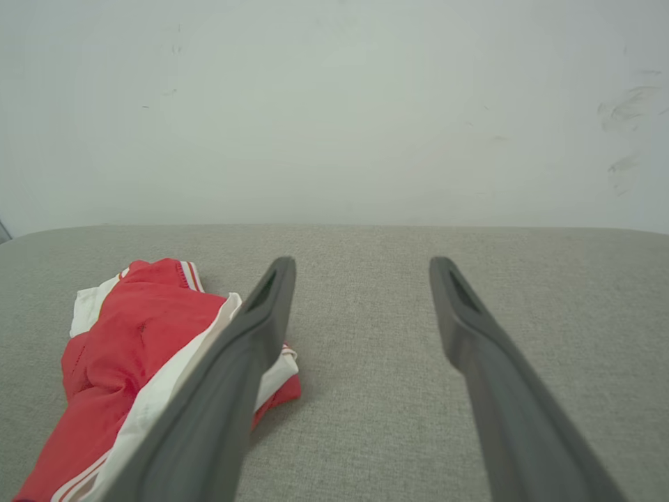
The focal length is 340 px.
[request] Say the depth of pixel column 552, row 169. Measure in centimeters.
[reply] Somewhere near 55.9cm.
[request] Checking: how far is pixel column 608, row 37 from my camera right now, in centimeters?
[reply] Approximately 44.5cm.
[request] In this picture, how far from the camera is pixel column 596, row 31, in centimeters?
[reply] That's 44.5cm.
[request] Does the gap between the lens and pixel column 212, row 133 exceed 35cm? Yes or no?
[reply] Yes.
